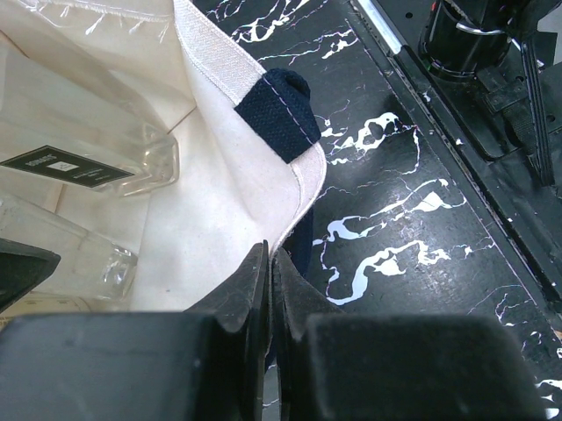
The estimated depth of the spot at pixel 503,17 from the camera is 8.4 in.
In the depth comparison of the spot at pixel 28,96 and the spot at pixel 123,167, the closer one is the spot at pixel 28,96.
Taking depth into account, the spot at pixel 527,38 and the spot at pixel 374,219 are 6.2 in apart.
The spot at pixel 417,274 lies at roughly 10.5 in from the camera.
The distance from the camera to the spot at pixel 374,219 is 11.1 in.
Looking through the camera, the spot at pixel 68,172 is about 9.9 in away.
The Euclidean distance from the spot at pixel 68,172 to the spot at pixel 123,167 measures 1.5 in.
